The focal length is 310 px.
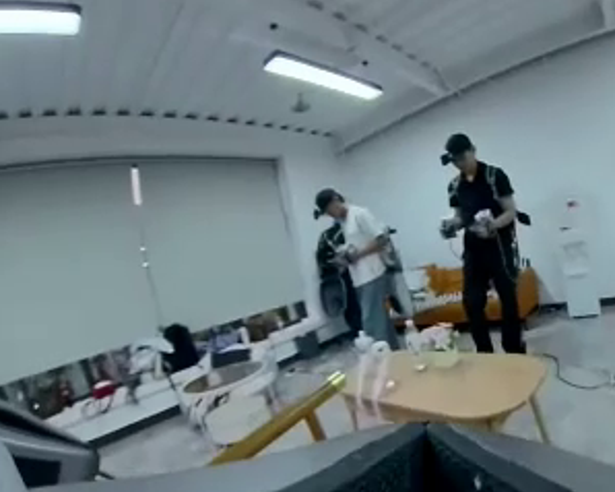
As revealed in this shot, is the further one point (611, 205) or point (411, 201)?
point (411, 201)

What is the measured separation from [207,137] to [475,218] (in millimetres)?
3179

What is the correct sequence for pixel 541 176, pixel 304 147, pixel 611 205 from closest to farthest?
pixel 611 205 < pixel 541 176 < pixel 304 147

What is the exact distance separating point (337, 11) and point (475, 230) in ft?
6.404

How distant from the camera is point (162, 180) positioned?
355.0 centimetres

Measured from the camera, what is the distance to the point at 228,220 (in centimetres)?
387.0

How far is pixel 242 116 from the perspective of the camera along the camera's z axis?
3.758 meters

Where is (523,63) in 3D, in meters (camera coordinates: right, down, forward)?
(2.029, -1.984, 2.458)

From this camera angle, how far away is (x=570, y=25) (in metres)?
1.887

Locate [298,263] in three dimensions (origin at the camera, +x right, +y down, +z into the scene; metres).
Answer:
(-0.127, 0.227, 4.225)

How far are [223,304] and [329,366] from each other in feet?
4.530

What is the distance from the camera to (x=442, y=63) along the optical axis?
283.7 cm

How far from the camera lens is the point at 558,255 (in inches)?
94.24

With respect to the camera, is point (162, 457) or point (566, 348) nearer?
point (566, 348)

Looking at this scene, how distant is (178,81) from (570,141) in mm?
3711

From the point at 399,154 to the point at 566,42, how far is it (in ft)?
7.624

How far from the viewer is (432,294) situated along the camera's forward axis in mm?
3362

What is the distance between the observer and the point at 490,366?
102.4 centimetres

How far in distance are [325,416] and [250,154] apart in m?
3.101

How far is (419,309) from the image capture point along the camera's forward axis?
10.416ft

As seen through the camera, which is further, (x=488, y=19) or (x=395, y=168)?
(x=395, y=168)

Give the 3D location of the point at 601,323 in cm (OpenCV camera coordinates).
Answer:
(234.5, 63.2, 173.8)

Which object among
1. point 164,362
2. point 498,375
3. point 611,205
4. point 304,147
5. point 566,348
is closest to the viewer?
point 498,375
